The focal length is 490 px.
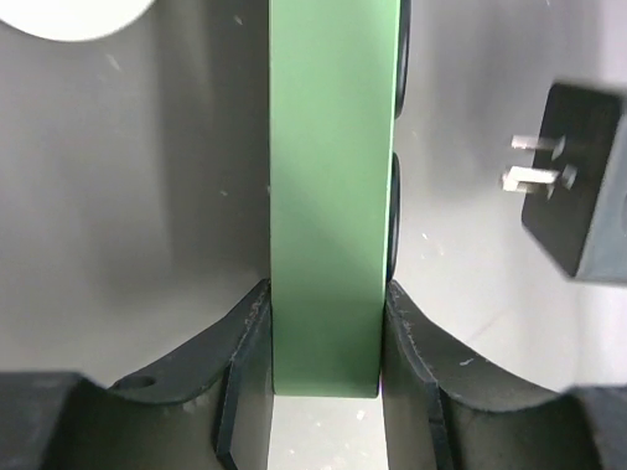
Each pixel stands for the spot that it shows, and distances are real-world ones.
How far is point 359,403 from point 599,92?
145mm

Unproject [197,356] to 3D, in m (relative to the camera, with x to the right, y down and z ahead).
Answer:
(-0.021, 0.022, 0.088)

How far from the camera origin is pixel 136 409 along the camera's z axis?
0.139 ft

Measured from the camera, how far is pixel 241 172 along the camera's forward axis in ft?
0.477

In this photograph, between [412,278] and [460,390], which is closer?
[460,390]

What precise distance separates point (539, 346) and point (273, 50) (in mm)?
264

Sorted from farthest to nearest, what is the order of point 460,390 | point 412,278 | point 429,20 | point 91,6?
point 412,278 > point 429,20 > point 91,6 > point 460,390

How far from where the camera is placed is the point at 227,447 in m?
0.072

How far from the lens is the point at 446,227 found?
0.691 feet

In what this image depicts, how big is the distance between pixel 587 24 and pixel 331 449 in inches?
9.55

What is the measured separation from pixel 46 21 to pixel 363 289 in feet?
0.296

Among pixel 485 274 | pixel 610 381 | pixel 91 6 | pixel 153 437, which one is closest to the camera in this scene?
pixel 153 437

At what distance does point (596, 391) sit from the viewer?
3.4 cm

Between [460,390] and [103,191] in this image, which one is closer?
[460,390]

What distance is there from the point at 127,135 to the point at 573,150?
0.136 meters

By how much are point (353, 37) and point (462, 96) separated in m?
0.112

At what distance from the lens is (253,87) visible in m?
0.141

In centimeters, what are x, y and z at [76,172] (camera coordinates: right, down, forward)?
(-5.8, -1.5, 11.9)

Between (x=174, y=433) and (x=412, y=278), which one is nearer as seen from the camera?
(x=174, y=433)

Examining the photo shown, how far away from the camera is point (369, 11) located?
99 mm

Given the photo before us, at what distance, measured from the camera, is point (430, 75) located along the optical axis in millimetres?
184

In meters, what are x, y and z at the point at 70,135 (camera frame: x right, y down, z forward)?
(-0.058, -0.024, 0.116)

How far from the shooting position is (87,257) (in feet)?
0.409
